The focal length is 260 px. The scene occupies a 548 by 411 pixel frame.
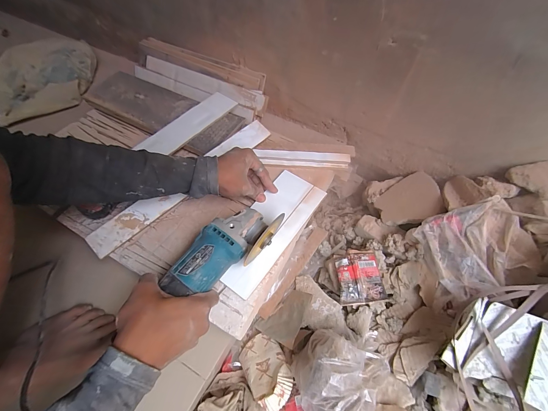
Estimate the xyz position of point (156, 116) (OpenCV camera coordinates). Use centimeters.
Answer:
(-26.1, -19.9, 58.3)

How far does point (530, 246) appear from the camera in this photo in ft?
1.440

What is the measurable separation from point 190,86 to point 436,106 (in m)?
0.559

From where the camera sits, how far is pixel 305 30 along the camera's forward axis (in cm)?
50.3

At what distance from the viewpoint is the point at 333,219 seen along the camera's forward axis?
691 mm

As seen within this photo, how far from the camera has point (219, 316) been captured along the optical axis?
0.401 meters

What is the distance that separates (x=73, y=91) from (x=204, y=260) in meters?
0.698

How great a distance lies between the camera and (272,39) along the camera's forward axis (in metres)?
0.554

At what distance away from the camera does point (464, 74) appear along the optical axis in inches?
17.09

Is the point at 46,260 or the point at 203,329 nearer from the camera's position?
the point at 203,329

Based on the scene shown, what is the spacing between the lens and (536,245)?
441mm

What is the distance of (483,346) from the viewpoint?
37.6cm

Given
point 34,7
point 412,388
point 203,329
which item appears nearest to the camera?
point 203,329

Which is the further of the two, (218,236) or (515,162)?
(515,162)

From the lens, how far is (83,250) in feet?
1.723

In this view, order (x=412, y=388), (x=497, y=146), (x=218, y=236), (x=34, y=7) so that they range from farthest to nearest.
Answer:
(x=34, y=7)
(x=497, y=146)
(x=412, y=388)
(x=218, y=236)

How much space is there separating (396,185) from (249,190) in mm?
387

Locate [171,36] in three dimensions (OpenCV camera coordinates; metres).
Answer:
(-0.261, -0.431, 0.667)

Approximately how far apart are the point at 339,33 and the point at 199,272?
47.7cm

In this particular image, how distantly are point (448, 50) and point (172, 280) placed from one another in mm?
547

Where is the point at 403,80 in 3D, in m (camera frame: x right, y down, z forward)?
(0.245, -0.238, 0.491)

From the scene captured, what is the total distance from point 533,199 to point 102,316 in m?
0.821

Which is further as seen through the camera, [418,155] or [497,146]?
[418,155]
